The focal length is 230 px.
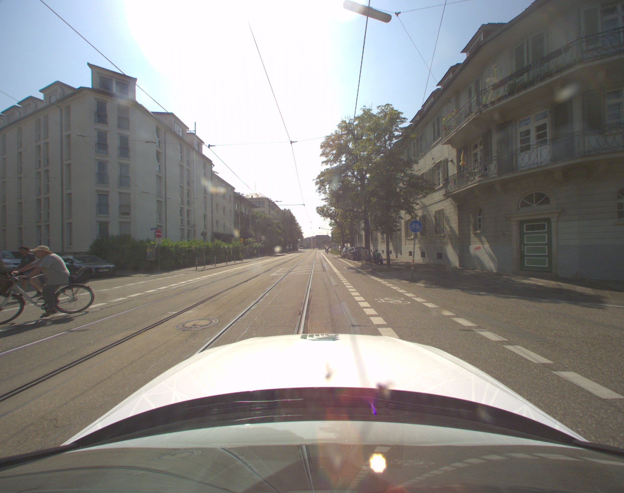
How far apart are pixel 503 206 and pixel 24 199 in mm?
42421

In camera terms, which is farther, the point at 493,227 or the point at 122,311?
the point at 493,227

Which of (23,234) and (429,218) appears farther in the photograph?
(23,234)

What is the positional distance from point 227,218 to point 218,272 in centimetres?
3172

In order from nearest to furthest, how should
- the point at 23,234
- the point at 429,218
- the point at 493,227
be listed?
the point at 493,227, the point at 429,218, the point at 23,234

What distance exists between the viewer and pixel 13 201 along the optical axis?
2655 centimetres

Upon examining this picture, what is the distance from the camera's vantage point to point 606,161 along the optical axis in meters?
7.99

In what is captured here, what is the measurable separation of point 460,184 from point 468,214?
6.07 ft

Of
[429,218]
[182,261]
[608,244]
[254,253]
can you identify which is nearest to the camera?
[608,244]

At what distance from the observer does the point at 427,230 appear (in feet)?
59.3

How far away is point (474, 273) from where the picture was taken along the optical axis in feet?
37.6

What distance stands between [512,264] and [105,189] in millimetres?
30423

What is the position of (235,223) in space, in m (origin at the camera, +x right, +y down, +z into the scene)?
(-16.23, -4.79, 50.35)

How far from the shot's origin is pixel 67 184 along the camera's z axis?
22.4 meters

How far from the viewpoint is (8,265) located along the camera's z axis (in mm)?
18329

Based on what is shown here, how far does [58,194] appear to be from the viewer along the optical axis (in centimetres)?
2273

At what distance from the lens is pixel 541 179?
9.86 m

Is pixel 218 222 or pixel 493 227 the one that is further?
pixel 218 222

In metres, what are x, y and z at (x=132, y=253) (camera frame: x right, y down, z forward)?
(-13.90, 0.54, 18.46)

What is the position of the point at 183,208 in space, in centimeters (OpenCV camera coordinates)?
(-1658, -479, 3058)

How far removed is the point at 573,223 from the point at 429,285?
602 centimetres

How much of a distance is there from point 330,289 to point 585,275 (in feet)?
32.5

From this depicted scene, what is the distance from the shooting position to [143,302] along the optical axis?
284 inches
